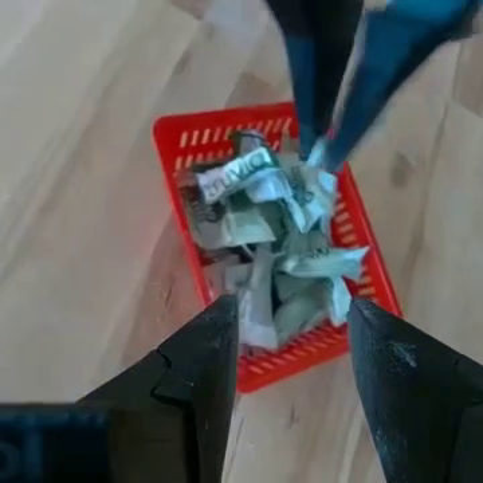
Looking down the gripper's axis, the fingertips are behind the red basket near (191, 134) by 16.4 cm.
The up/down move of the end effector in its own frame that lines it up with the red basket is 3.0 cm up.
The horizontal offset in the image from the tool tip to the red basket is 5.2 cm left.
